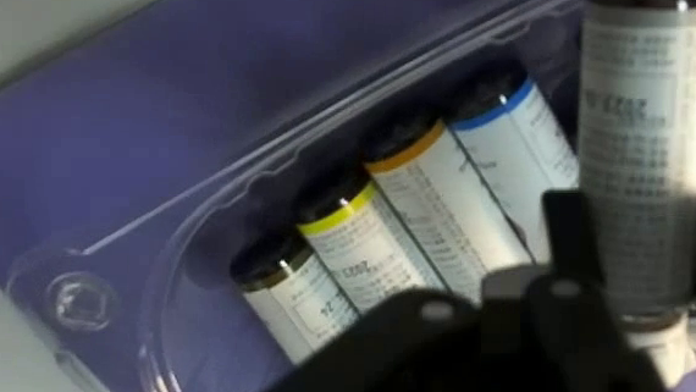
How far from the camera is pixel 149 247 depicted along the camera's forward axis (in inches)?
7.73

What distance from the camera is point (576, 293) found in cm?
12.4

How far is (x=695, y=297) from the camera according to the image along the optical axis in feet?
0.527

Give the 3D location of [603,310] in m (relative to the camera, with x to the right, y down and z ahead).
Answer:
(0.035, 0.016, 0.120)

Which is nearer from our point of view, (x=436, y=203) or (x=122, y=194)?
(x=436, y=203)

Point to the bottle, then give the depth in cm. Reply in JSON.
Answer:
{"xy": [646, 123], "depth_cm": 14.4}

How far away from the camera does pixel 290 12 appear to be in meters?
0.230

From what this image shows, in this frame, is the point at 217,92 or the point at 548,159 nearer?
the point at 548,159

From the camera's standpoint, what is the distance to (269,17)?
0.758 feet

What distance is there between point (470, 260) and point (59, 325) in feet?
0.315

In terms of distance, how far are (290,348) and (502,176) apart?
0.248 ft

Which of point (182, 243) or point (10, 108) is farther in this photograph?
point (10, 108)

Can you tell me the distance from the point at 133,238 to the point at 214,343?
85mm

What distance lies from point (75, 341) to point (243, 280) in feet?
0.154

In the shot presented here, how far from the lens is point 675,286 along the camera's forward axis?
15.5cm

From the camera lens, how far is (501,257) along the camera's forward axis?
0.230 m

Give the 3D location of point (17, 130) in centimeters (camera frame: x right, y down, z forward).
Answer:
(-8.5, -1.8, 25.0)

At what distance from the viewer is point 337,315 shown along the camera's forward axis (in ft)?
0.803
